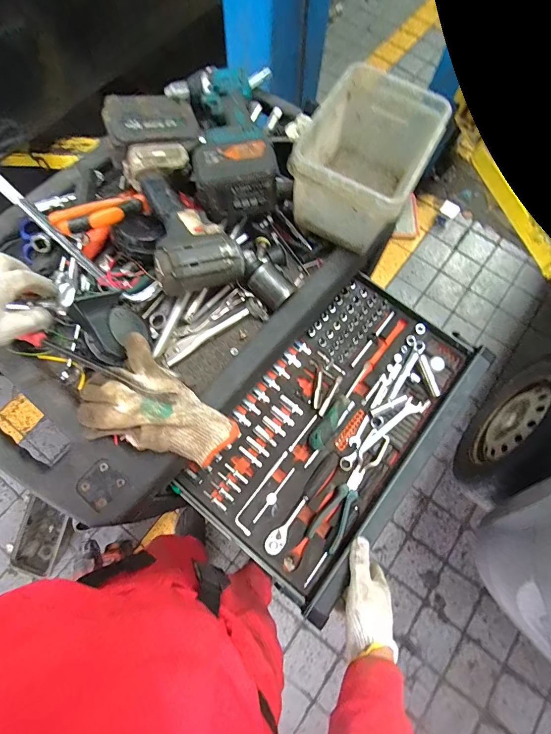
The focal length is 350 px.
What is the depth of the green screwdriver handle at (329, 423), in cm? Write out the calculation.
Edge pixels: (349, 398), (311, 449)
Real span across the line of sight ≈ 11.7 cm
Span in the image = √((349 - 311)² + (449 - 398)²) = 64 px
Distance = focal length × real span / span in the image = 350 × 11.7 / 64 = 64.0 cm
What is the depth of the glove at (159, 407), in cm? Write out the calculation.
Edge pixels: (100, 372), (202, 466)
Real span across the line of sight ≈ 17.4 cm
Span in the image = √((202 - 100)² + (466 - 372)²) = 139 px
Distance = focal length × real span / span in the image = 350 × 17.4 / 139 = 43.8 cm
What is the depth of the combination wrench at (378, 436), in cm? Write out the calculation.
Edge pixels: (341, 468), (429, 400)
Real span across the line of sight ≈ 21.1 cm
Span in the image = √((429 - 341)² + (468 - 400)²) = 111 px
Distance = focal length × real span / span in the image = 350 × 21.1 / 111 = 66.5 cm
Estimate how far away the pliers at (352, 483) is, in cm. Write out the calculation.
Edge pixels: (384, 427), (324, 547)
Real span across the line of sight ≈ 23.9 cm
Span in the image = √((384 - 324)² + (547 - 427)²) = 134 px
Distance = focal length × real span / span in the image = 350 × 23.9 / 134 = 62.4 cm
